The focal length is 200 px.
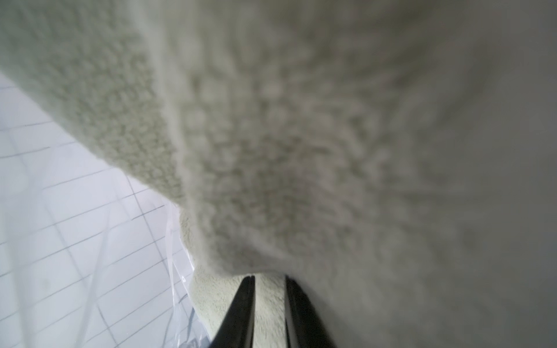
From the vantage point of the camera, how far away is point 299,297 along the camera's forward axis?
76mm

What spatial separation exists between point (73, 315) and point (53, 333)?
0.042 m

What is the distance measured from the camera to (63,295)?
0.480 metres

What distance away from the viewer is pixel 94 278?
0.512 m

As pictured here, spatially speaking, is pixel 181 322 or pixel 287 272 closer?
pixel 287 272

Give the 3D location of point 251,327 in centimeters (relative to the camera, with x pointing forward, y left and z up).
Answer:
(7.9, 0.8, -5.8)

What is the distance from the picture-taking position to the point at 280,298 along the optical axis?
3.88 inches

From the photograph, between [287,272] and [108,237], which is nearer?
[287,272]

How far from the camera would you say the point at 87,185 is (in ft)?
1.662

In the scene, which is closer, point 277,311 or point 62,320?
point 277,311

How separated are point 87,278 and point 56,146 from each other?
32.3cm

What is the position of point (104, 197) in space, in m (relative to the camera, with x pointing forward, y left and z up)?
(0.524, 0.451, -0.057)

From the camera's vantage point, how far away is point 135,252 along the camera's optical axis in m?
0.562

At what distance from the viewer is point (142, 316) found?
57.0 cm

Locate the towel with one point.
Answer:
(301, 151)

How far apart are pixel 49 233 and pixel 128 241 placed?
16.1 cm

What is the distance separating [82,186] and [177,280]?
1.187 feet

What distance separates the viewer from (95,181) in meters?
0.514
